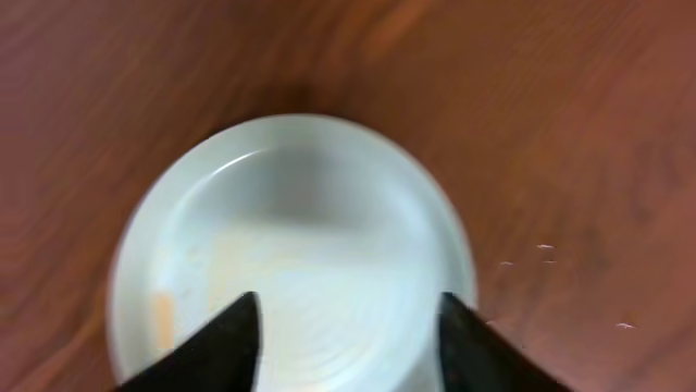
### What left-right shift would put the TCP in line with the plate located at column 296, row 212?
1 in left, more or less.

### How much farther forward along the gripper's pointing direction is the plate than the fingertips?
Around 4 in to go.

